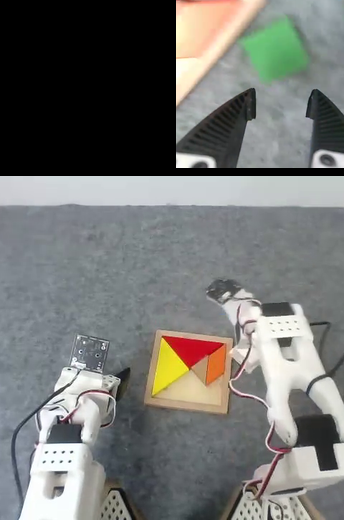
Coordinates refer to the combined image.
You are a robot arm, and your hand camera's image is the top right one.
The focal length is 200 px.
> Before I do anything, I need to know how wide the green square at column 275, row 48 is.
0.040 metres
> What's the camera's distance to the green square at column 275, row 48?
0.132 metres
